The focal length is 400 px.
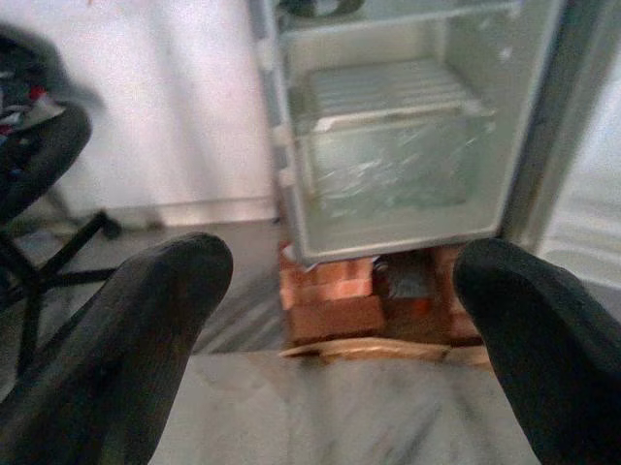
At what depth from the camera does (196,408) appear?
0.84m

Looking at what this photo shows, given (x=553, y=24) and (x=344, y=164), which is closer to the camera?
(x=553, y=24)

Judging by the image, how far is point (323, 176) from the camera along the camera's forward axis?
2.669 feet

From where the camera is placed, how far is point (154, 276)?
0.07 metres

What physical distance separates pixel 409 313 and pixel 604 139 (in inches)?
21.14

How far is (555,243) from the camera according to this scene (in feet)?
2.08

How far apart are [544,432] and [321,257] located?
29.21 inches

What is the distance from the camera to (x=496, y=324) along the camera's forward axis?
0.283ft

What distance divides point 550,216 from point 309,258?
430 millimetres

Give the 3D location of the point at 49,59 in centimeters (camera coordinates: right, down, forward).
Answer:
(-62.8, -41.1, 95.1)

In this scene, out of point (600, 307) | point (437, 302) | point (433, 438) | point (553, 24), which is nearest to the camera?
point (600, 307)

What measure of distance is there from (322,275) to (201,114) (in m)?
0.54

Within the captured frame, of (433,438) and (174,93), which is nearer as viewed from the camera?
(433,438)

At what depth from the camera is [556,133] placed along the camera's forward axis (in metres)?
0.59

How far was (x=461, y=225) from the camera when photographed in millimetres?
828

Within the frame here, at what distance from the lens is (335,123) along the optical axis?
70.3 cm

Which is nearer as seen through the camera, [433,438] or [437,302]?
[433,438]

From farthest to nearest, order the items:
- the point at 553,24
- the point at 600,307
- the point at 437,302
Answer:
the point at 437,302 > the point at 553,24 > the point at 600,307

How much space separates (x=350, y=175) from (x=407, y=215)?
15.8 centimetres

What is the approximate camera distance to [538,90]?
60.5 cm

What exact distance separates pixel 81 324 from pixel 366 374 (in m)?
0.86

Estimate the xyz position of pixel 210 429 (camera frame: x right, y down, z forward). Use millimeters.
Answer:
(-209, 404, 806)

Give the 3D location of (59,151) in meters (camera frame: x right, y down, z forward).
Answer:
(-0.536, -0.169, 0.840)
